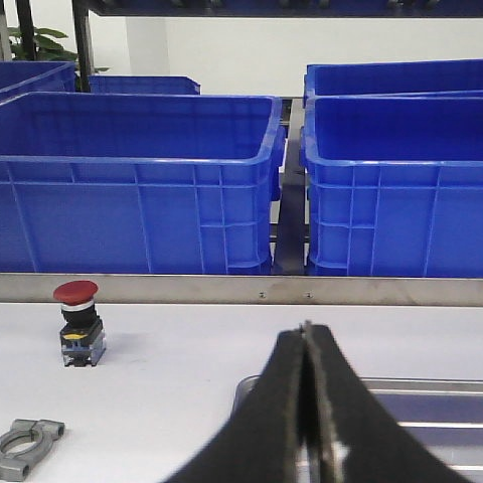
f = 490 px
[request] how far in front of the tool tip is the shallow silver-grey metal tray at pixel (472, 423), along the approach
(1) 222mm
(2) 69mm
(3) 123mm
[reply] 1
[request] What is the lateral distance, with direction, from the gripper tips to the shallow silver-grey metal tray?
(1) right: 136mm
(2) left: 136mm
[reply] 1
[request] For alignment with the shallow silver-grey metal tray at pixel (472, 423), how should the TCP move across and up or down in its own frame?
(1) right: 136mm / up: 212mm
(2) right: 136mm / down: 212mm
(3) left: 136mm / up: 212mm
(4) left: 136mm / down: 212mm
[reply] 2
